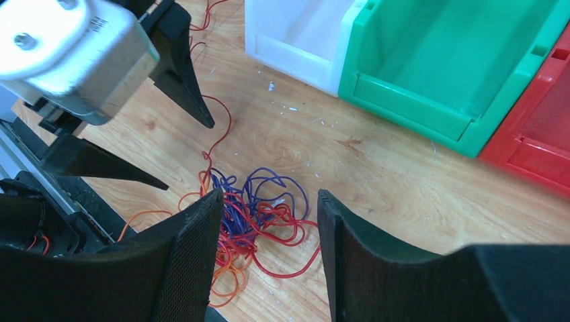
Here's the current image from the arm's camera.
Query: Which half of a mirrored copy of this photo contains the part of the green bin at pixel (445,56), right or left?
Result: left
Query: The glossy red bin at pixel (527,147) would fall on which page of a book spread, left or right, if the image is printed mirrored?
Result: left
